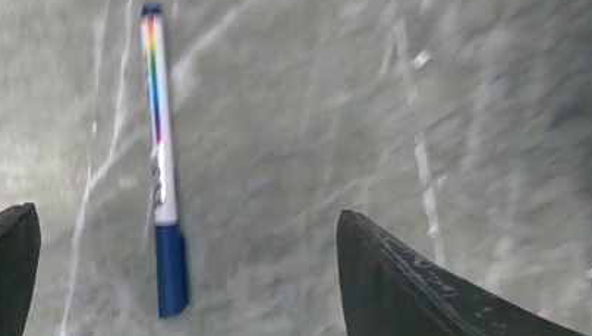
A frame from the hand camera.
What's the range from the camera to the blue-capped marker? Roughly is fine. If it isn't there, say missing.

Estimated at 0.29 meters.

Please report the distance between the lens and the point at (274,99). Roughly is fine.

The depth is 0.30 meters.

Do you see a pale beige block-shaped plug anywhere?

no

